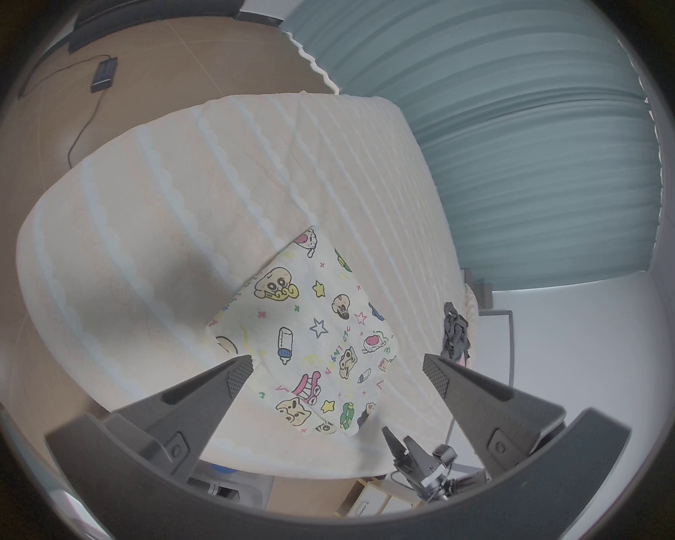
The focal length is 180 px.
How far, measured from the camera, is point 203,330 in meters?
0.153

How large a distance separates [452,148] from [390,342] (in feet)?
4.730

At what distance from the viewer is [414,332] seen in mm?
519

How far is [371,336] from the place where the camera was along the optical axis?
0.301 meters

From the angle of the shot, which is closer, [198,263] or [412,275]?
[198,263]

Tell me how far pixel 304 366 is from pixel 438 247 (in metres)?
0.886

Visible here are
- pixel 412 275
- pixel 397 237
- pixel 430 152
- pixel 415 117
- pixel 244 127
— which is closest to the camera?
pixel 244 127

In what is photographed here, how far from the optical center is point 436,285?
731 millimetres

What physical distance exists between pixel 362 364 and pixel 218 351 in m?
0.213

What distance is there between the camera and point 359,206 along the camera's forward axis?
374 mm

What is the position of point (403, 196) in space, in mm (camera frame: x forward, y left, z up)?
(563, -223, 245)

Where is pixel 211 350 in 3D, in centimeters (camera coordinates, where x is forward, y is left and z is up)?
(15.4, 12.6, -8.2)

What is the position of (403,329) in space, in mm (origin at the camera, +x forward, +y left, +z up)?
(463, -181, -161)

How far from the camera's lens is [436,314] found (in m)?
0.702

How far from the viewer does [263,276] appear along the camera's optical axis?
0.194 m

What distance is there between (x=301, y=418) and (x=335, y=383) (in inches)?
2.81

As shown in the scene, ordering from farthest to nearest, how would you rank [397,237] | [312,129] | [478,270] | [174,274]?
1. [478,270]
2. [397,237]
3. [312,129]
4. [174,274]

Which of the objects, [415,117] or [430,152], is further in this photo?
[430,152]

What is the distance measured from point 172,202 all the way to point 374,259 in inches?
14.12

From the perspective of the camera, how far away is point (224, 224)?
18.4 cm

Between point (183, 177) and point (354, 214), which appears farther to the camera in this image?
point (354, 214)

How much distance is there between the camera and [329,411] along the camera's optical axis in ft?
0.673

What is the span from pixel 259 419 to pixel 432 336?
679 millimetres
